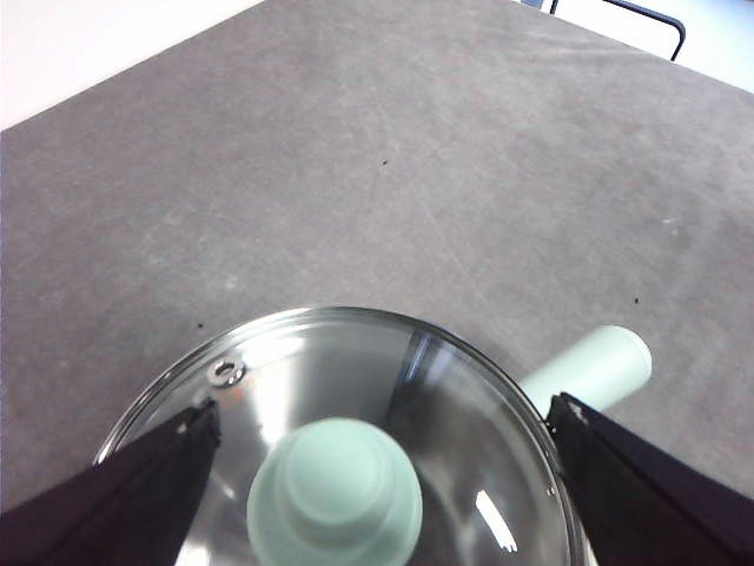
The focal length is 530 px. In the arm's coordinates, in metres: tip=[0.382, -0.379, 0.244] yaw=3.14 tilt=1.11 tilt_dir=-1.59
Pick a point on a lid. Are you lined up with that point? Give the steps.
Lid: pixel (291, 370)
Going straight down, the gripper lands at: (388, 464)
Gap right in the image: about -0.035 m
Gap up in the image: about 0.049 m
Image right, in the arm's axes = (cos(yaw), sin(yaw)) = (cos(3.14), sin(3.14)) = (-1.000, 0.002)
Image up, in the arm's axes = (-sin(yaw), cos(yaw)) = (-0.002, -1.000)
Move = gap right * image right + gap up * image up = -0.035 * (-1.000, 0.002) + 0.049 * (-0.002, -1.000) = (0.035, -0.049) m
Target = tip + move = (0.382, -0.379) + (0.035, -0.049) = (0.417, -0.428) m
Distance to move = sqrt(0.035^2 + (-0.049)^2) = 0.060 m
Lined up (within 0.02 m)? 0.060 >= 0.02, so no
